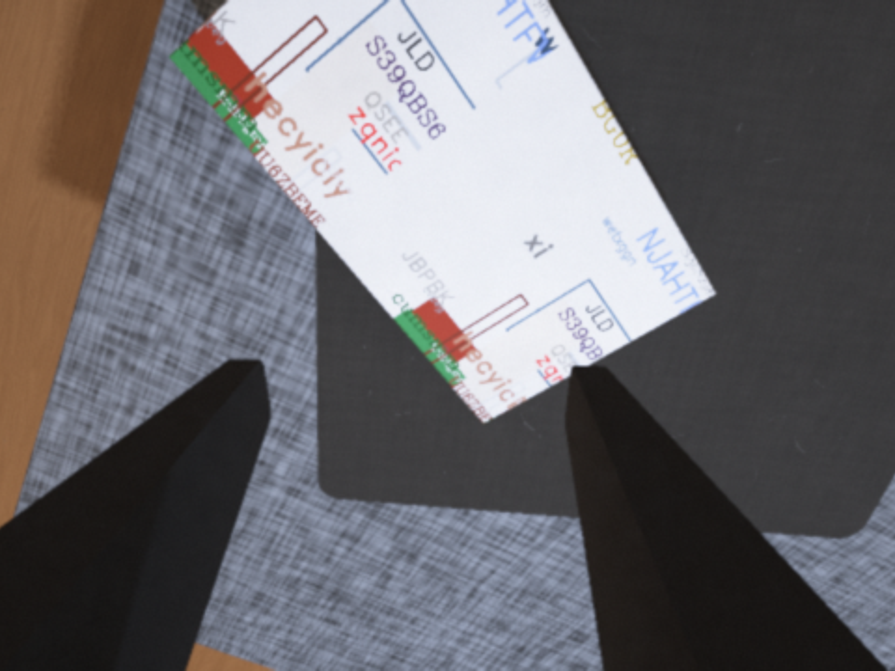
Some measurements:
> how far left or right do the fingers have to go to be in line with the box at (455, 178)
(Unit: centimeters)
Right: 0.6 centimetres.
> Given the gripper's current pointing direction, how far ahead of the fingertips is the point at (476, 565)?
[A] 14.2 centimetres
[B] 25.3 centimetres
B
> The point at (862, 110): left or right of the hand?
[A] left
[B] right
B
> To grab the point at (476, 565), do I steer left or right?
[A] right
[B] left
A
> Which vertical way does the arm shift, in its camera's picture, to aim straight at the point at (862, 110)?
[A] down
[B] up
B
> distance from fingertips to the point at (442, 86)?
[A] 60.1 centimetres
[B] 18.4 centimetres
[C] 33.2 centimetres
B
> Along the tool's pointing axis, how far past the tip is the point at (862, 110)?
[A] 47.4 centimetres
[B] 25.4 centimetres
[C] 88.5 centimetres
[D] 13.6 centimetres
B
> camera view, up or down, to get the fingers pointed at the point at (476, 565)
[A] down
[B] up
A
